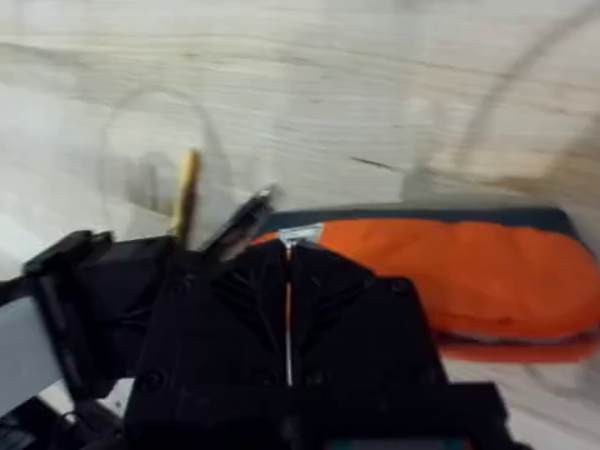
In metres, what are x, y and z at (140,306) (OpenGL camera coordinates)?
(-0.100, -0.051, -0.283)

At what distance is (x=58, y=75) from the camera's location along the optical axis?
46.3 cm

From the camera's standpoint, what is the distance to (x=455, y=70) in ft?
0.878

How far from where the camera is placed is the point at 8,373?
0.260 meters

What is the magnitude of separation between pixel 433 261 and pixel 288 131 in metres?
0.154

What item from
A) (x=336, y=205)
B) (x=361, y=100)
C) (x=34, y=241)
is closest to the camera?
(x=361, y=100)

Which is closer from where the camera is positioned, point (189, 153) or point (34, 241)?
point (189, 153)

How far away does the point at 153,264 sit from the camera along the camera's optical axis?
0.274 m

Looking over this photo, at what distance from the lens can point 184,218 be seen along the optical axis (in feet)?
1.335

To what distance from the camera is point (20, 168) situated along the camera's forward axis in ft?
1.786

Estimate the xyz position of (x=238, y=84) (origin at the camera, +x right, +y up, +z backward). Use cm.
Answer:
(-4.8, 10.8, -34.9)

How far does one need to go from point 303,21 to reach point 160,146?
177 mm

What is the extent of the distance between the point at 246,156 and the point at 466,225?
18.1cm

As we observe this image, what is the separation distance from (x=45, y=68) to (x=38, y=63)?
1.4 centimetres

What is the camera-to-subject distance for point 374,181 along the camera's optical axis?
12.23 inches

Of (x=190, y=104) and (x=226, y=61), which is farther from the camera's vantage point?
(x=190, y=104)

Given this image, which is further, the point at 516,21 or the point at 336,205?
the point at 336,205

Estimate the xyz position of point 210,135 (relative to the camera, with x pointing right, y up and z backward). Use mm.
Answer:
(-74, 74, -376)

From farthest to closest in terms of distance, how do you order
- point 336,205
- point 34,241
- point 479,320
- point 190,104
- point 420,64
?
point 34,241, point 190,104, point 336,205, point 420,64, point 479,320

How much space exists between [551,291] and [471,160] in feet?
0.326

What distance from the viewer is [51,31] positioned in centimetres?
45.0

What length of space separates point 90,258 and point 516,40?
28.1cm

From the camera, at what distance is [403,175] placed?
0.984ft
